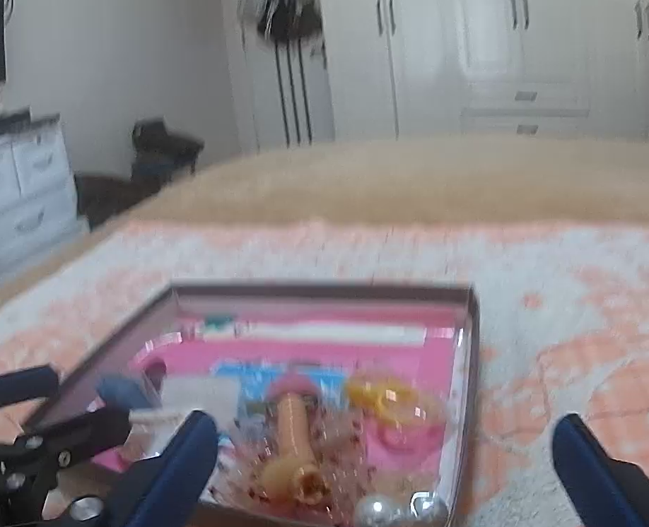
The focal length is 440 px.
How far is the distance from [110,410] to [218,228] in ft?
1.929

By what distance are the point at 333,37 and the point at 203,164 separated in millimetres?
1290

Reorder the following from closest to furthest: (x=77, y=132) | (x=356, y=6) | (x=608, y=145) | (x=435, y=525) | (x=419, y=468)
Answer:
(x=435, y=525) → (x=419, y=468) → (x=608, y=145) → (x=77, y=132) → (x=356, y=6)

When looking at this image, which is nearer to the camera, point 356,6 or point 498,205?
point 498,205

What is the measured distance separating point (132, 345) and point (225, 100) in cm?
330.2

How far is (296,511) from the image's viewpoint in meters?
0.180

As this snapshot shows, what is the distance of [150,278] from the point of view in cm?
56.3

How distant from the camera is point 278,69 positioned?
3177mm

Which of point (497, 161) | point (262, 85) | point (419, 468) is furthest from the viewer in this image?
point (262, 85)

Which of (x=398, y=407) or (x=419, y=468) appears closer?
(x=419, y=468)

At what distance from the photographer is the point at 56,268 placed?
68.0 centimetres

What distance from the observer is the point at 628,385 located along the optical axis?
0.778 ft

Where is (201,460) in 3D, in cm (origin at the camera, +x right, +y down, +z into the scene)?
(-3.2, 4.7, 9.6)

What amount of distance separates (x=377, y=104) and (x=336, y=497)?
2.642 metres

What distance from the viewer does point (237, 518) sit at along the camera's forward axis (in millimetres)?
177

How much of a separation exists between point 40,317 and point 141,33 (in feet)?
8.152

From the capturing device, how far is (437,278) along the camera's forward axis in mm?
422

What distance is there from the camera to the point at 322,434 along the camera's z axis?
225 mm

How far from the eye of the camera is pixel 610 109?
2084 millimetres

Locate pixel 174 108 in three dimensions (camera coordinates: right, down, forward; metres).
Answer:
(-1.040, -1.056, 2.706)

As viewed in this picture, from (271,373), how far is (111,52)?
2519mm

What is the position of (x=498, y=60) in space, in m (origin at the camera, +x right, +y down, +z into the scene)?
(0.979, -1.231, 2.227)

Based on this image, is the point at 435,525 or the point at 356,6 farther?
the point at 356,6
